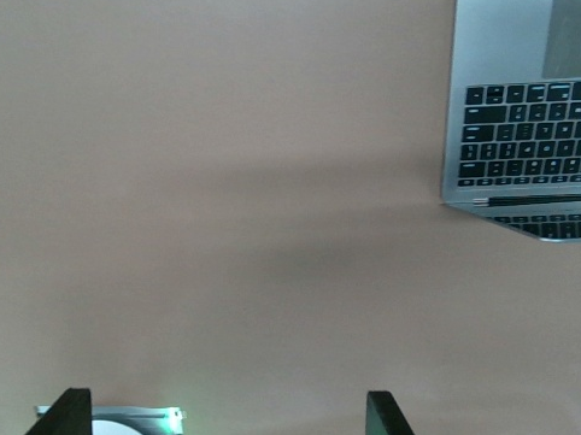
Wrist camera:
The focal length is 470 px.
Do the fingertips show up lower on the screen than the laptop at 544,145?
Yes.
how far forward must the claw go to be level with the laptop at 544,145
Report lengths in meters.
0.308 m forward.
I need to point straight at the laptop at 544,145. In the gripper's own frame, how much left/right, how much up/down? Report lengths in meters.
Move 0.292 m to the right and 0.114 m up.
